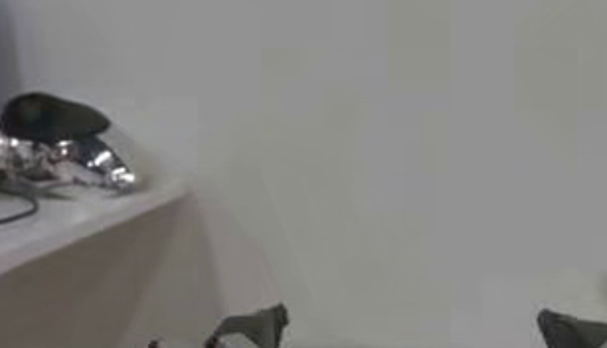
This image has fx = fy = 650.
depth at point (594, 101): 25 inches
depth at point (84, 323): 35 inches
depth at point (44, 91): 34 inches
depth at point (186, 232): 33 inches
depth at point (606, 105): 25 inches
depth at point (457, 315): 29 inches
